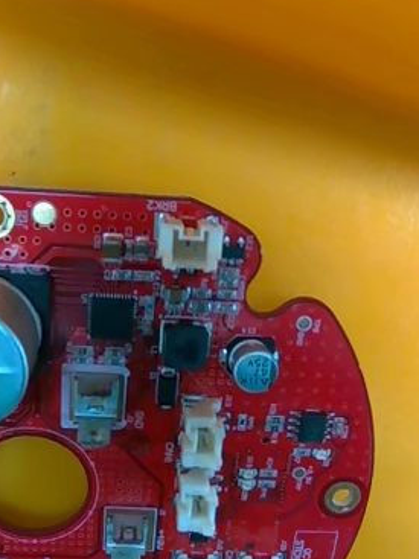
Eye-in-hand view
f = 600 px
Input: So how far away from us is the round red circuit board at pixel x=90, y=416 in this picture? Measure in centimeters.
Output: 8.5 centimeters
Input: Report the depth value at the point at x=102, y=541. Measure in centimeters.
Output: 9.3 centimeters
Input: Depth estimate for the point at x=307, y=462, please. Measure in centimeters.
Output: 9.4 centimeters
